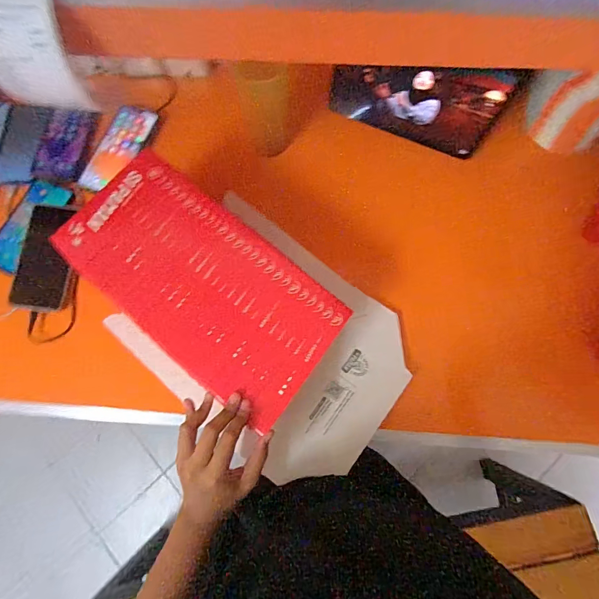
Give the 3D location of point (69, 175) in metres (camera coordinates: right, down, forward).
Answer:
(-0.385, -0.207, 0.580)

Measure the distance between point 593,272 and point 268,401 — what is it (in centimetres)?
54.0

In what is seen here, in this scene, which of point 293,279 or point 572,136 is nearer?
point 293,279

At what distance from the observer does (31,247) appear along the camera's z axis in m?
0.542

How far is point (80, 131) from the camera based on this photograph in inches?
23.34

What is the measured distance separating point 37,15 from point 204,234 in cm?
24.3

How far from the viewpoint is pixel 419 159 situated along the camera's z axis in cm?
62.8

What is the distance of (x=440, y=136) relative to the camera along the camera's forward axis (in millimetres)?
583

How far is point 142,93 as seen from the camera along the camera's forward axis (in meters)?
0.606

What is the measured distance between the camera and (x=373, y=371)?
0.521m

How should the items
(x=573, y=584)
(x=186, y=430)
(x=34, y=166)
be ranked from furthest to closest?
1. (x=573, y=584)
2. (x=34, y=166)
3. (x=186, y=430)

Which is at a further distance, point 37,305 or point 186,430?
point 37,305

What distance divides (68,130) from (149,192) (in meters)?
0.285

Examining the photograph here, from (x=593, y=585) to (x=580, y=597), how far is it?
1.59 inches

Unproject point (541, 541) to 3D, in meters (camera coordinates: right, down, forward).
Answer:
(0.586, 0.588, 0.919)

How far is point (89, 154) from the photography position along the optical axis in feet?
1.935

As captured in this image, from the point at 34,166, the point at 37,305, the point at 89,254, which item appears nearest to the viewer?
the point at 89,254

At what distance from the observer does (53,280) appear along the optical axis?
0.543 metres

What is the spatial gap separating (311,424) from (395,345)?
0.538 ft

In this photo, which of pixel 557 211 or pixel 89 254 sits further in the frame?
pixel 557 211

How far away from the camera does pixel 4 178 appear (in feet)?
1.900

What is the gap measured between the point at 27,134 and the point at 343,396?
2.251 ft

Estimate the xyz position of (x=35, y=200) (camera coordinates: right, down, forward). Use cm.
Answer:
(-43.1, -16.1, 56.3)
